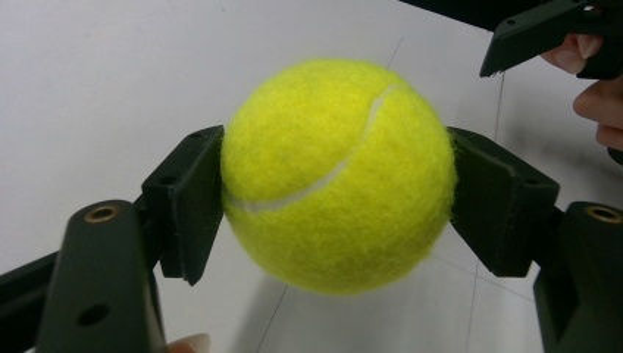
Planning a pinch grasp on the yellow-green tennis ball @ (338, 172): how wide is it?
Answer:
2.1 inches or so.
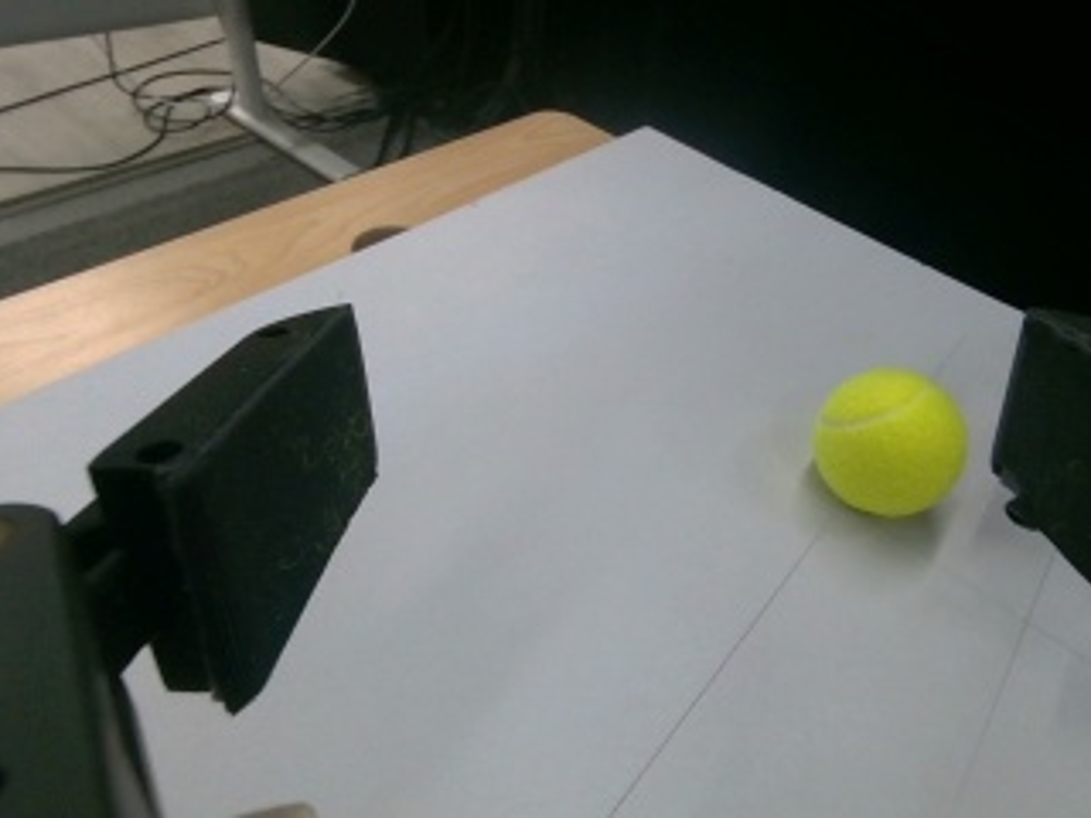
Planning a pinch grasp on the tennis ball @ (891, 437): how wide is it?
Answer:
2.5 inches or so.
